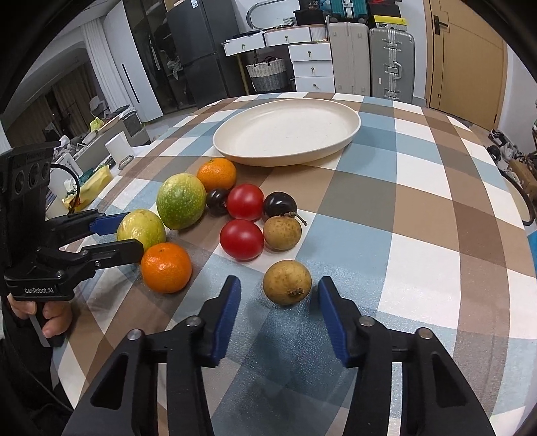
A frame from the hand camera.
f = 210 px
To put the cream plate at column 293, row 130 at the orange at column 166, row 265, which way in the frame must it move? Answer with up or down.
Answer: down
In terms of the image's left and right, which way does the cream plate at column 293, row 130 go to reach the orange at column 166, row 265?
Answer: left
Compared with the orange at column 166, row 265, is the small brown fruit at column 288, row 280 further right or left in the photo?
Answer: right
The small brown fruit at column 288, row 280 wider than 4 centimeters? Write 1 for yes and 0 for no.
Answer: 0
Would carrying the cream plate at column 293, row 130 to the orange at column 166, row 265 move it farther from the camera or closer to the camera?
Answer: closer
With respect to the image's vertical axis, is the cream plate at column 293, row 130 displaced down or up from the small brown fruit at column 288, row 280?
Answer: up
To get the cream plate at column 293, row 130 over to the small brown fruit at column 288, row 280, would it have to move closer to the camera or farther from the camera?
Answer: closer
